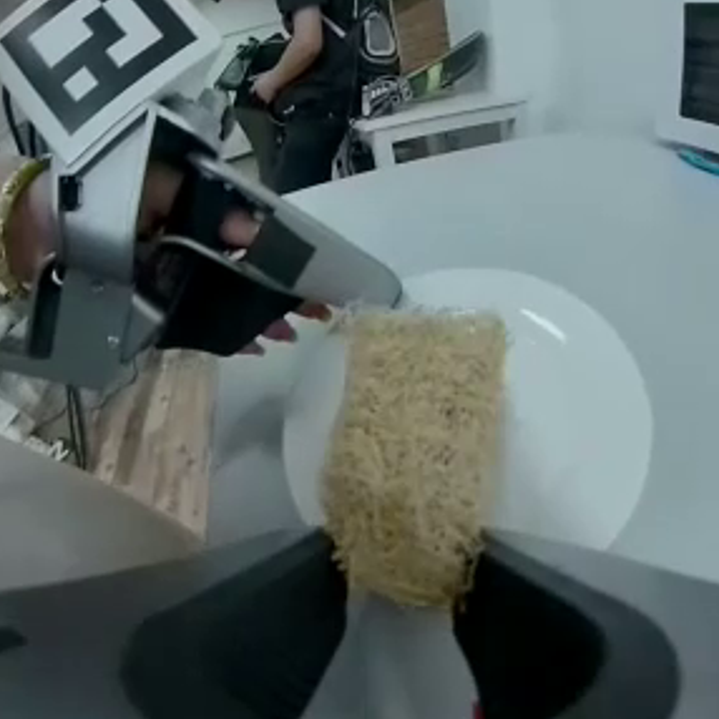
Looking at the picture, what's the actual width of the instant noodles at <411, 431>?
46 millimeters or so.

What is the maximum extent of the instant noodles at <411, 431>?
I'd guess 79 millimeters.

